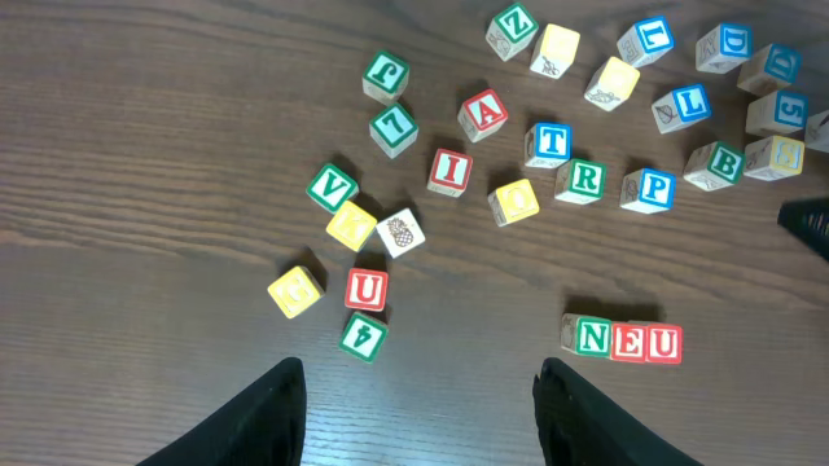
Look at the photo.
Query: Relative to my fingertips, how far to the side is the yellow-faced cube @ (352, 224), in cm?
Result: 5.1 to the left
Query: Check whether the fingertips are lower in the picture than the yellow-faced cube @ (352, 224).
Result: yes
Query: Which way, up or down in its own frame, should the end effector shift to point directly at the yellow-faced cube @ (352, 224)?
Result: down
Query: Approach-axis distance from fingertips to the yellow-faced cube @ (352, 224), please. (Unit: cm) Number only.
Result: 23.0
